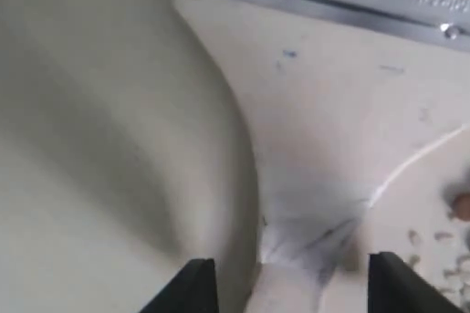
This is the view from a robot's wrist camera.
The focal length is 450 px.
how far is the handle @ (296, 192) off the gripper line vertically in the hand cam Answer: Up by 2.6 cm
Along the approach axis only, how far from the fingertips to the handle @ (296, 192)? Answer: 0.6 cm
